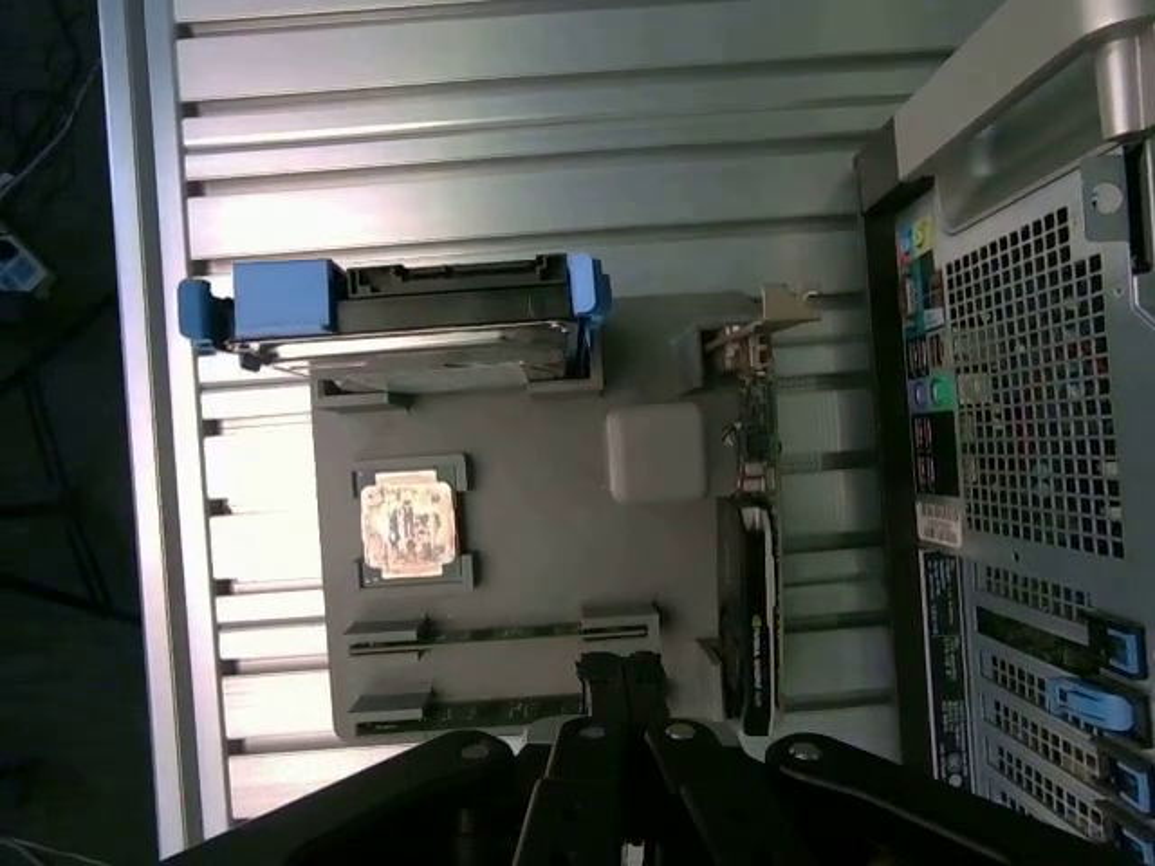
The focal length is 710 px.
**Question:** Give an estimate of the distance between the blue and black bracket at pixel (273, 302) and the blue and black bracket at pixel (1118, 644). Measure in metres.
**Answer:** 0.267 metres

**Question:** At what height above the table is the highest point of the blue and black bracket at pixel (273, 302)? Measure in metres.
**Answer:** 0.165 metres

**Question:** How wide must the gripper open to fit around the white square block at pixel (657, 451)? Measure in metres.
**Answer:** 0.028 metres

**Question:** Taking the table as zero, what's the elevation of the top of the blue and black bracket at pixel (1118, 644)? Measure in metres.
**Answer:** 0.147 metres

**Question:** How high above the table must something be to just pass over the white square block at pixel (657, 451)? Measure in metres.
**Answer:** 0.145 metres

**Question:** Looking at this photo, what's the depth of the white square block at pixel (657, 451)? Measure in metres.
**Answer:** 0.207 metres

